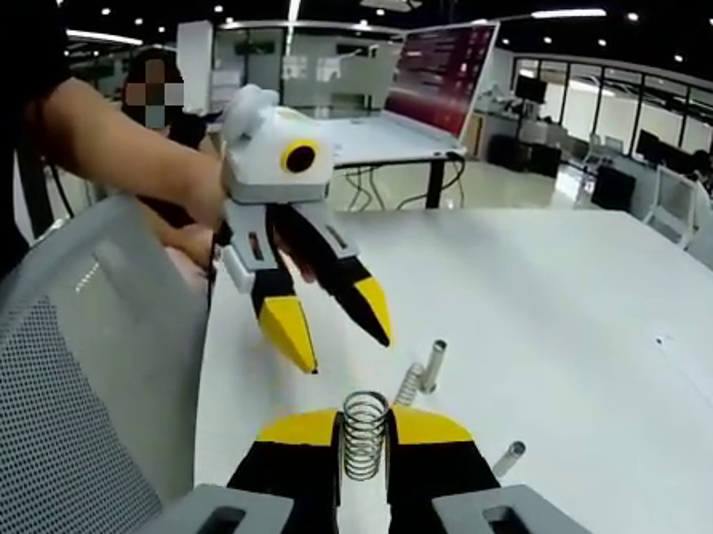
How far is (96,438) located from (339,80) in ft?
19.776

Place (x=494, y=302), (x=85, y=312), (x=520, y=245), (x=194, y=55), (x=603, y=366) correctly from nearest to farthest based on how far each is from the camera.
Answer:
(x=85, y=312) < (x=603, y=366) < (x=494, y=302) < (x=520, y=245) < (x=194, y=55)

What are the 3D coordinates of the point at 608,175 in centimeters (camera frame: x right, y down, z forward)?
(348.3, -125.1, 361.5)

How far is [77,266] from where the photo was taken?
0.202 meters

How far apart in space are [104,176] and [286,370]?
26.5cm

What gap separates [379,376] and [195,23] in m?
6.334

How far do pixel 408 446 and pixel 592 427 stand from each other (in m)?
0.290

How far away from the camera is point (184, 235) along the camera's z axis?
859 mm

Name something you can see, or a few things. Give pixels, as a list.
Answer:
- grey mesh chair (53, 430)

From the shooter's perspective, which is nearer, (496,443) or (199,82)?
(496,443)

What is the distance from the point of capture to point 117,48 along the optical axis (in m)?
3.866

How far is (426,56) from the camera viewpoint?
61.5 centimetres

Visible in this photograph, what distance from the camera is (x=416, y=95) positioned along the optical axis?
64.8 cm

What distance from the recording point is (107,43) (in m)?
3.731

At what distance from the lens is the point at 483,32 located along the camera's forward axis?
0.449 m

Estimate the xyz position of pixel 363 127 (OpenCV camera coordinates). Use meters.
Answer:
(0.016, -0.297, 0.679)

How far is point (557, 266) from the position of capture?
531 mm

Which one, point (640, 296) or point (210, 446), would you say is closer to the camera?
point (210, 446)
